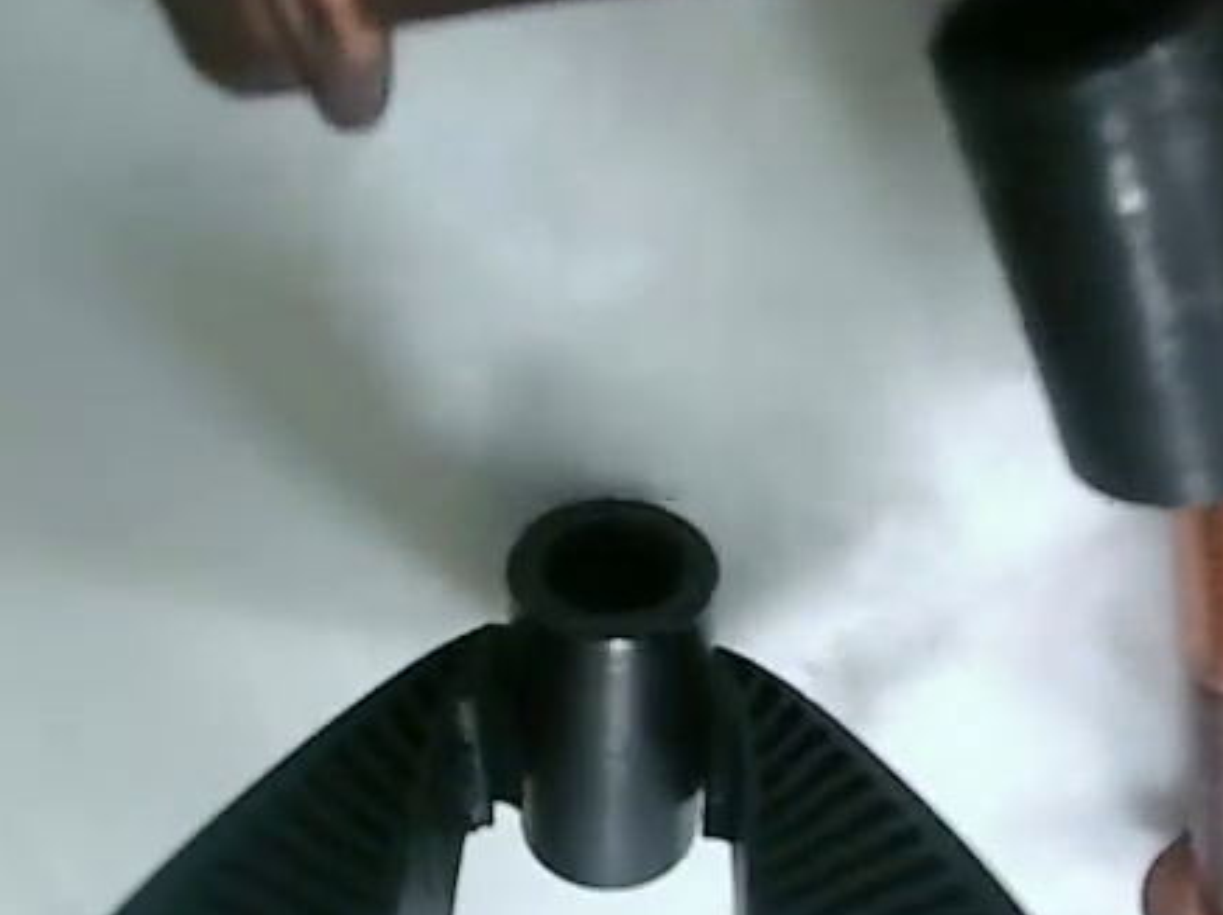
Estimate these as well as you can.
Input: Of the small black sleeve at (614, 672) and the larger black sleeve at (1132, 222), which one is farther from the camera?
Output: the small black sleeve
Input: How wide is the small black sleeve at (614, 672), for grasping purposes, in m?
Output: about 0.018 metres
